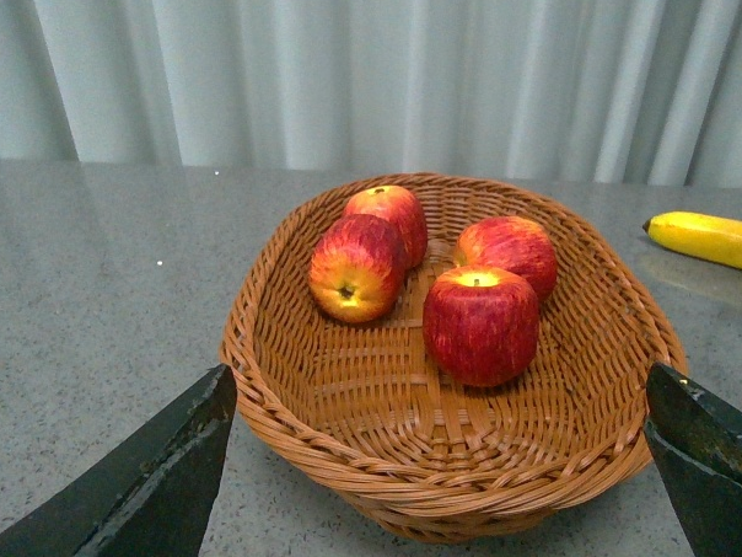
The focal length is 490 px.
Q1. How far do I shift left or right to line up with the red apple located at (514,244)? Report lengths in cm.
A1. Approximately 7.4 cm right.

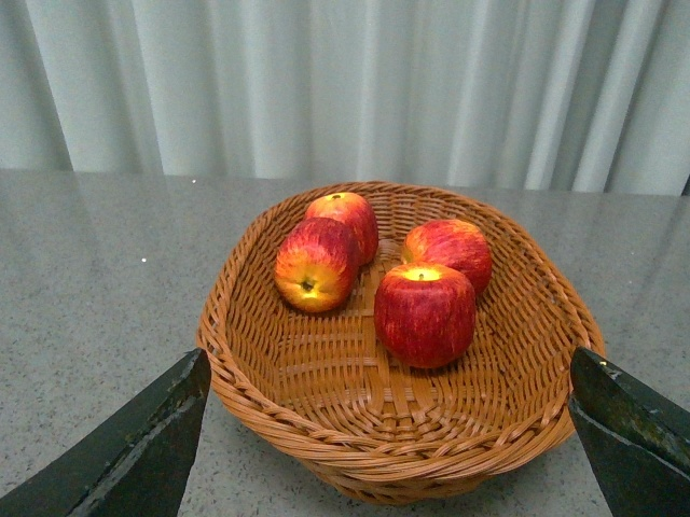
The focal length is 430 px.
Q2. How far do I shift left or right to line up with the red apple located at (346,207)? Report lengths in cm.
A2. Approximately 0.7 cm left.

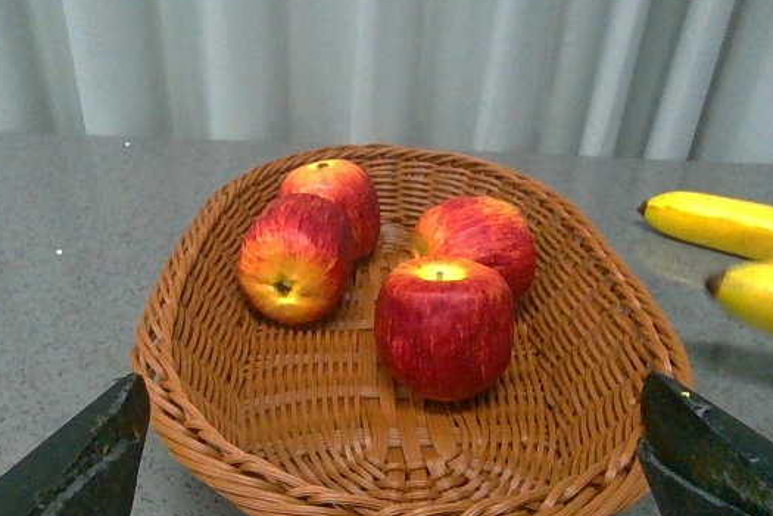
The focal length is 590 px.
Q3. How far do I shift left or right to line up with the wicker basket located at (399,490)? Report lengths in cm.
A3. Approximately 1.9 cm right.

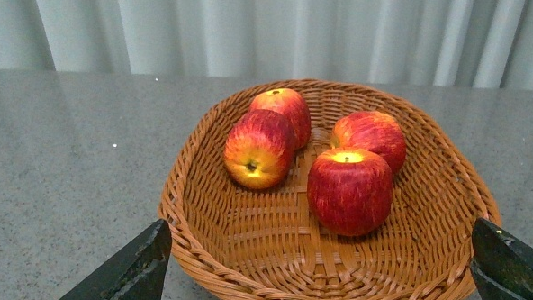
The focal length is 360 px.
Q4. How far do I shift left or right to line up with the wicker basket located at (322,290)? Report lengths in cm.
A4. Approximately 1.8 cm right.

